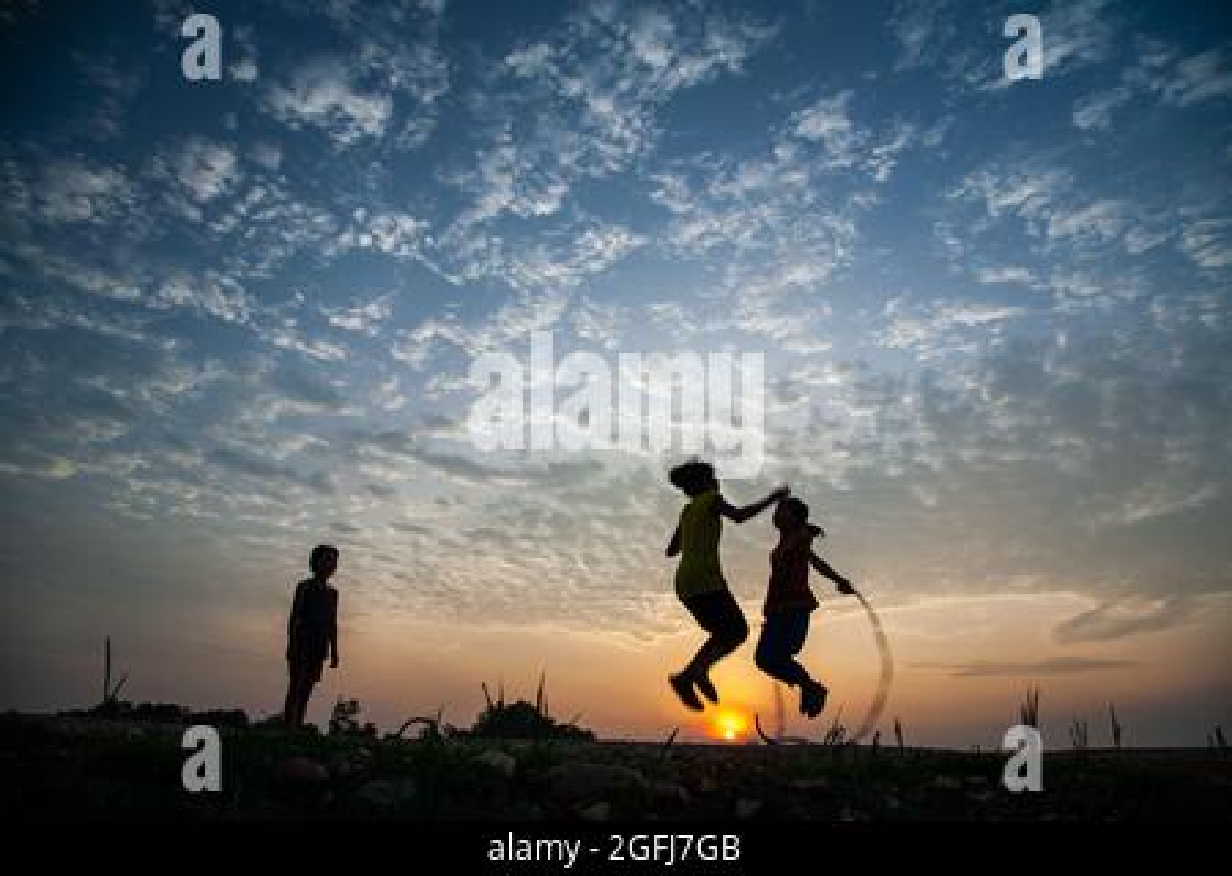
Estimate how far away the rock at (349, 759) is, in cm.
610.4
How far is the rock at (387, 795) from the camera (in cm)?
546.5
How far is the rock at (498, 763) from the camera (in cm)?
603.9
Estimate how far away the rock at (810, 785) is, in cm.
575.8
